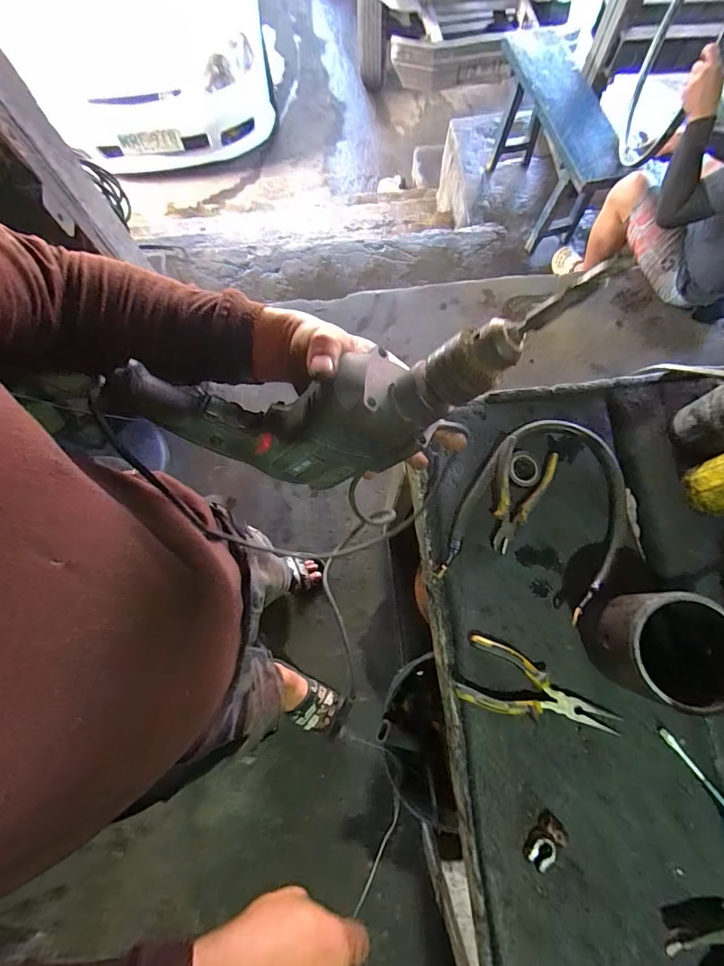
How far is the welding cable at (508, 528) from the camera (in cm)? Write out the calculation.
Opposite edges: (437, 575), (612, 451)
Actual size across the line of sight ≈ 29.2 cm
Apparent size = √((612 - 437)² + (575 - 451)²) = 214 px
Focal length ≈ 420 px
Distance = focal length × actual size / apparent size = 420 × 29.2 / 214 = 57.3 cm
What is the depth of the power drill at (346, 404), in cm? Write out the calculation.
Opposite edges: (105, 380), (628, 268)
Actual size across the line of sight ≈ 40.7 cm
Apparent size = √((628 - 105)² + (380 - 268)²) = 535 px
Distance = focal length × actual size / apparent size = 420 × 40.7 / 535 = 32.0 cm
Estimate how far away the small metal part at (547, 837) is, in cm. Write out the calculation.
Opposite edges: (558, 819), (531, 866)
Actual size across the line of sight ≈ 5.9 cm
Apparent size = √((558 - 531)² + (866 - 819)²) = 54 px
Distance = focal length × actual size / apparent size = 420 × 5.9 / 54 = 45.9 cm
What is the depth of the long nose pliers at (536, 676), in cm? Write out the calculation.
Opposite edges: (468, 635), (618, 733)
Actual size across the line of sight ≈ 21.9 cm
Apparent size = √((618 - 468)² + (733 - 635)²) = 179 px
Distance = focal length × actual size / apparent size = 420 × 21.9 / 179 = 51.4 cm
